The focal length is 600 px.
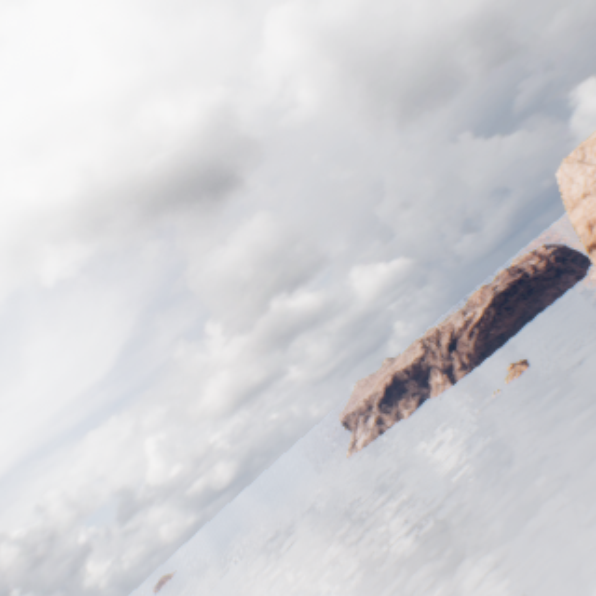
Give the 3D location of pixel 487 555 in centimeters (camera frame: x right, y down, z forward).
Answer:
(2077, 2962, 8091)

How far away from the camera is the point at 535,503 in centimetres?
8353

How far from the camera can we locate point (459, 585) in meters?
79.6

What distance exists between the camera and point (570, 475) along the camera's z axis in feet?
272

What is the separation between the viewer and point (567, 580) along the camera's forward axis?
6471 centimetres

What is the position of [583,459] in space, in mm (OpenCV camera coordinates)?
(33404, 18646, 84432)

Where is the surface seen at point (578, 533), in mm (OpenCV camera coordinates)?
(26833, 22863, 70330)

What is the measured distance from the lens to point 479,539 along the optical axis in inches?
3411

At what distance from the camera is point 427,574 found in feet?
292

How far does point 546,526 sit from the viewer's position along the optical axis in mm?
76528

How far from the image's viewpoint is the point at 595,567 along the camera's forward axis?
208 feet

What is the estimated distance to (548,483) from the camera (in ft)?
282
